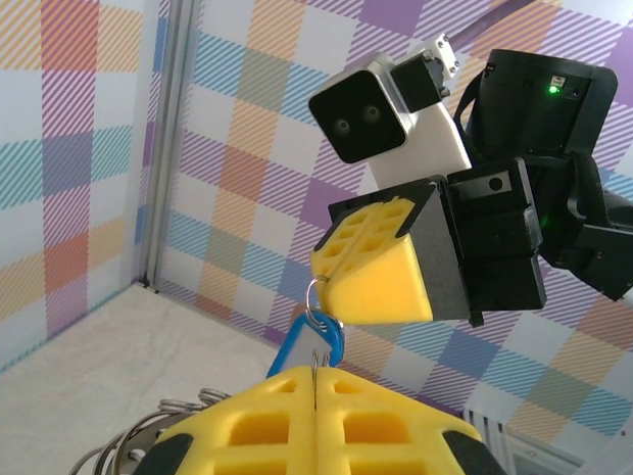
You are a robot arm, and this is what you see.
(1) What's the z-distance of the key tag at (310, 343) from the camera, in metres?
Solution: 0.145 metres
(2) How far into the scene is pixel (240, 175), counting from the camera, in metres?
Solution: 0.773 metres
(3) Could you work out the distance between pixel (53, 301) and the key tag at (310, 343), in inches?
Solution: 26.9 inches
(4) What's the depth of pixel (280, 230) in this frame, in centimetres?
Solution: 79.2 centimetres
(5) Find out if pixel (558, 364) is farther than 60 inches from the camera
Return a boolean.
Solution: false
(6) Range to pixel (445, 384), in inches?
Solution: 31.6 inches
